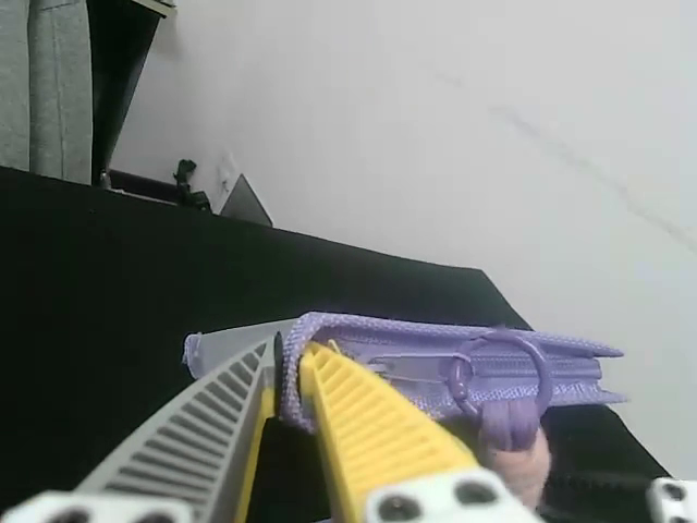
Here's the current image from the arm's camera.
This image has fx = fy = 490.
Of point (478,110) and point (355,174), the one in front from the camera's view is point (478,110).
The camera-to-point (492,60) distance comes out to 79 centimeters.
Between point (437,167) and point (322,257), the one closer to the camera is point (322,257).
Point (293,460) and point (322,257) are 28 centimeters apart.
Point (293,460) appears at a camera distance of 33 centimeters.
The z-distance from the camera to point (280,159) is 133 centimeters.
